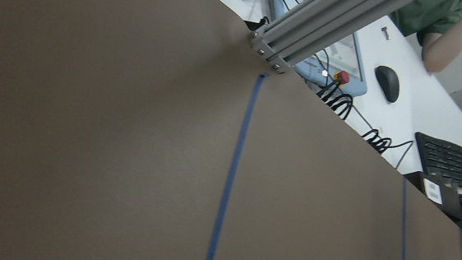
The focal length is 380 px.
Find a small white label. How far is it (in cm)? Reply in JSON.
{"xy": [431, 188], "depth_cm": 94.1}
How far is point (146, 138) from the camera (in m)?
0.387
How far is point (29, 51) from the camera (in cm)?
32.9
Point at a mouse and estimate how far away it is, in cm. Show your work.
Location: (386, 76)
Endpoints: (381, 65), (397, 98)
Size in pixels = sqrt((397 - 381)^2 + (98 - 65)^2) = 37 px
Physical size ≈ 10.3 cm
Distance = focal length * physical size / size in pixels = 380 * 10.3 / 37 = 105.8 cm
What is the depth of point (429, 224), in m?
0.797
